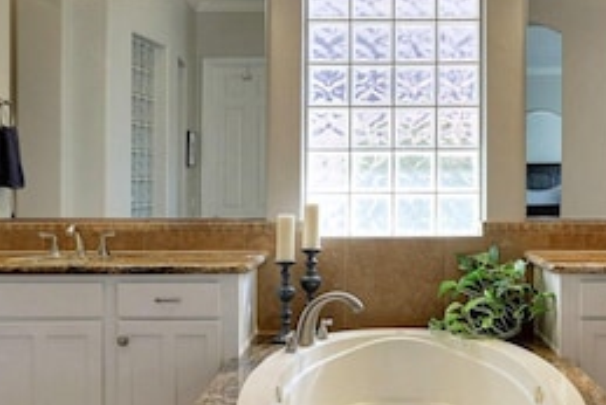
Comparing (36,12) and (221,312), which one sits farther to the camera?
(36,12)

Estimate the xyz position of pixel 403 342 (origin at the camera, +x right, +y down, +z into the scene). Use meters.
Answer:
(0.37, 0.51, 2.96)

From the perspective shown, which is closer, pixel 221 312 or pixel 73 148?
pixel 221 312

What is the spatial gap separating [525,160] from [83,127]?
1931 millimetres

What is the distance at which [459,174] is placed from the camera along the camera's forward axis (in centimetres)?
363

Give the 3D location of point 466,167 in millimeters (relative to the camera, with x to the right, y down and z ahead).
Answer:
(736, -156, 3623)

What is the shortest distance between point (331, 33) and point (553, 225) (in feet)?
4.24

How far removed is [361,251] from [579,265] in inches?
38.2

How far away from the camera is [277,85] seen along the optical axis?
11.8 ft

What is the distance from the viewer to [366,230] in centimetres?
366

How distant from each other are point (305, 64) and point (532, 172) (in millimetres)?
1103

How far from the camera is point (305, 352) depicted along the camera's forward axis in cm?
285

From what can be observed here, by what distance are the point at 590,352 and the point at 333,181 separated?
4.35 feet

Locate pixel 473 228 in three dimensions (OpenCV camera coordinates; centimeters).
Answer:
(76, 11, 360)

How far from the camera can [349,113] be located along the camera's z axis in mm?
3665

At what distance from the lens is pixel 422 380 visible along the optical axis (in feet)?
9.58

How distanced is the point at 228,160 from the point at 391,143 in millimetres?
724

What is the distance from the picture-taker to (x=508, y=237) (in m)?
3.52

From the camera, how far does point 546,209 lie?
3.51 meters

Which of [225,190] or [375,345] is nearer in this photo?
[375,345]

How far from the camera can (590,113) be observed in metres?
3.48
